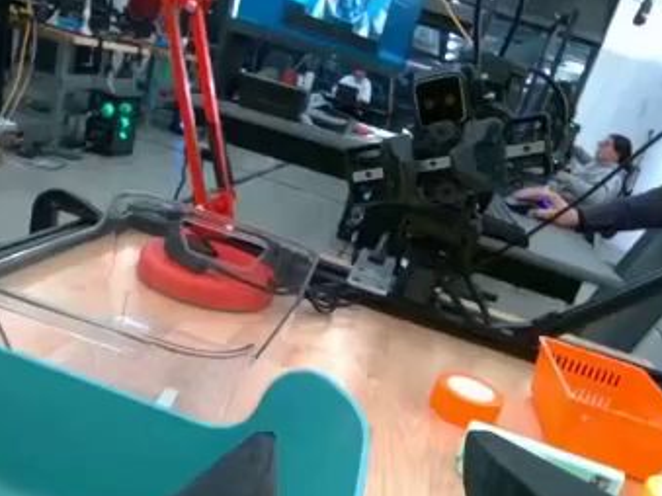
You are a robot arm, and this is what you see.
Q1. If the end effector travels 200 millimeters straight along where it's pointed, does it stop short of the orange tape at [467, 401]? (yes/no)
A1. yes

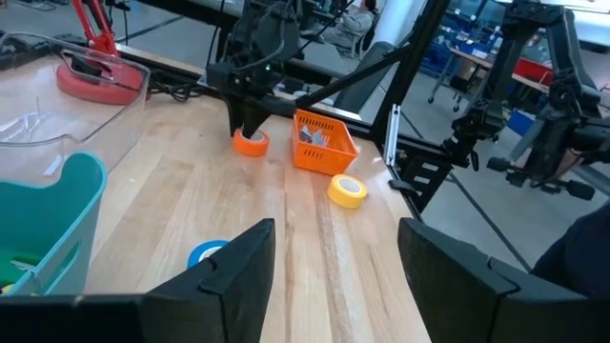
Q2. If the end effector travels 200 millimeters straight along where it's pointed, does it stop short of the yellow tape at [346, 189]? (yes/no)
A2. yes

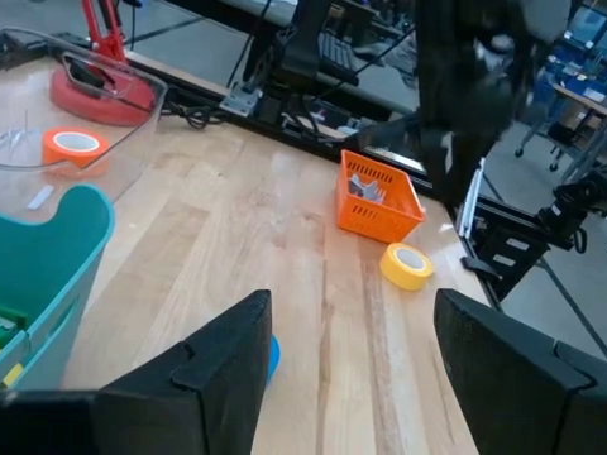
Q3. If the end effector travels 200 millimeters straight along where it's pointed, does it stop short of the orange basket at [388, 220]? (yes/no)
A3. yes

